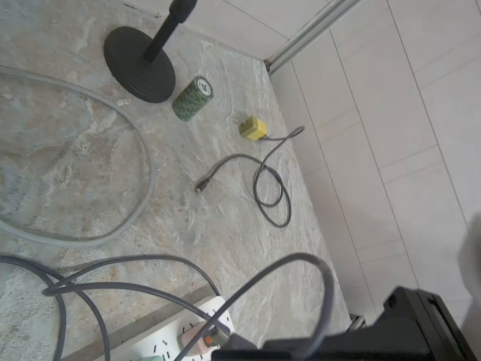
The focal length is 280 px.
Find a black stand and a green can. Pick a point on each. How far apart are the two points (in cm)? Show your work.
Black stand: pixel (138, 62), depth ~ 42.3 cm
Green can: pixel (196, 94), depth ~ 43.7 cm
Difference across the image ~ 9.5 cm
Depth difference = 43.7 - 42.3 = 1.4 cm
Straight-line distance = sqrt(difference across the image**2 + depth difference**2) = sqrt(9.5**2 + 1.4**2) = 9.6 cm
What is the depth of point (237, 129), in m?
0.583
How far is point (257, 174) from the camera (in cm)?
58.9
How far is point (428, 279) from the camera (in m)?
0.668
